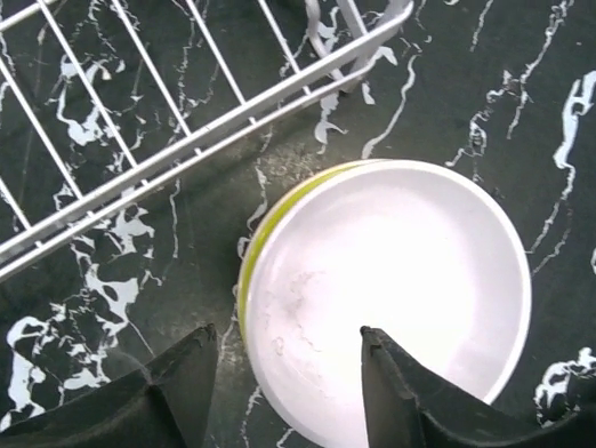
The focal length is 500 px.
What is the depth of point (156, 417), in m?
0.089
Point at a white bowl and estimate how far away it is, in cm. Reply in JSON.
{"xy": [386, 250], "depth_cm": 19.2}
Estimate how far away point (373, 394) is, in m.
0.112
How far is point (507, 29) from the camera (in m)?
0.252
